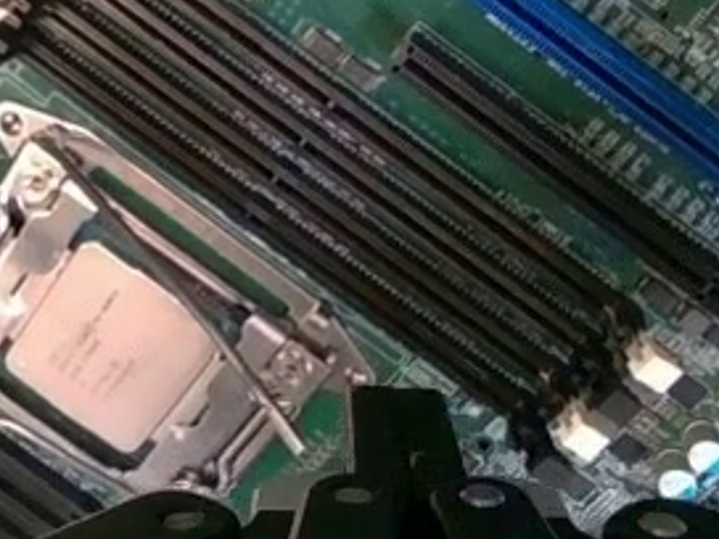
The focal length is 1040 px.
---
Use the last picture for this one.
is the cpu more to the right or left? left
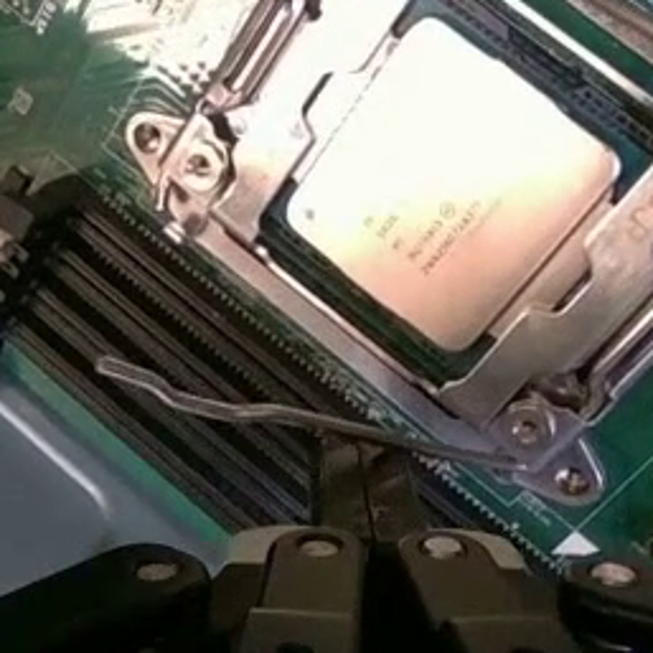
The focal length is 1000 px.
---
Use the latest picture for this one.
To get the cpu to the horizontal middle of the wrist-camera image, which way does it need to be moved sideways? left
